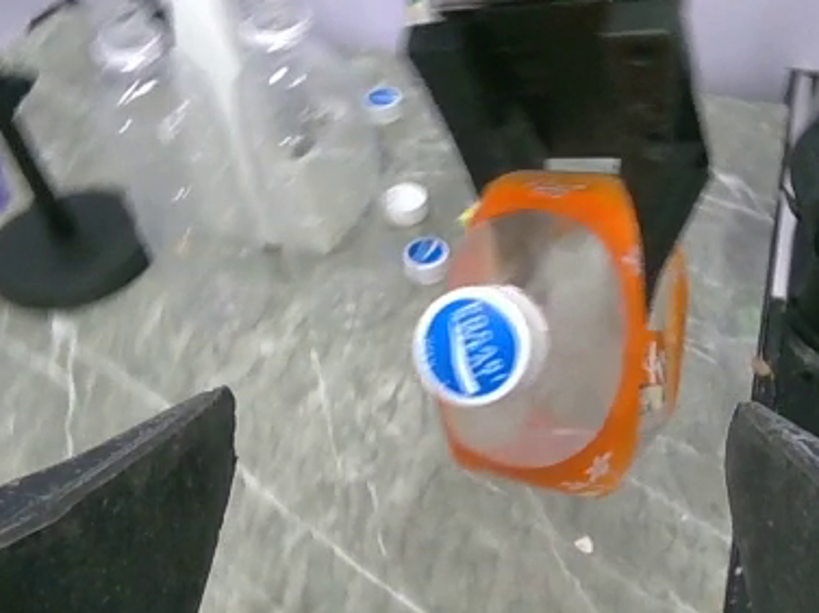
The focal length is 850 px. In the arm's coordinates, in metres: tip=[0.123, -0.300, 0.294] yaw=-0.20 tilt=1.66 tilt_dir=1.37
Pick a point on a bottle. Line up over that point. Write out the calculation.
Bottle: at (307, 138)
Going straight down, the gripper lands: below the picture
Error right in the picture ≈ -0.110 m
Error up in the picture ≈ 0.290 m
Picture right, in the arm's axes = (cos(yaw), sin(yaw)) = (cos(-0.20), sin(-0.20)) = (0.980, -0.199)
Picture up, in the arm's axes = (-sin(yaw), cos(yaw)) = (0.199, 0.980)
Move = error right * picture right + error up * picture up = -0.110 * (0.980, -0.199) + 0.290 * (0.199, 0.980) = (-0.050, 0.306) m
New position = tip + move = (0.123, -0.300) + (-0.050, 0.306) = (0.073, 0.006) m
Length of the move = sqrt((-0.050)^2 + 0.306^2) = 0.310 m
Already lined up (within 0.02 m)? 0.310 >= 0.02, so no
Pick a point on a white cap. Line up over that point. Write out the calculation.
White cap: at (426, 253)
Going straight down, the gripper lands: below the picture
Error right in the picture ≈ -0.060 m
Error up in the picture ≈ 0.334 m
Picture right, in the arm's axes = (cos(yaw), sin(yaw)) = (cos(-0.20), sin(-0.20)) = (0.980, -0.199)
Picture up, in the arm's axes = (-sin(yaw), cos(yaw)) = (0.199, 0.980)
Move = error right * picture right + error up * picture up = -0.060 * (0.980, -0.199) + 0.334 * (0.199, 0.980) = (0.008, 0.339) m
New position = tip + move = (0.123, -0.300) + (0.008, 0.339) = (0.131, 0.039) m
Length of the move = sqrt(0.008^2 + 0.339^2) = 0.339 m
Already lined up (within 0.02 m)? 0.339 >= 0.02, so no
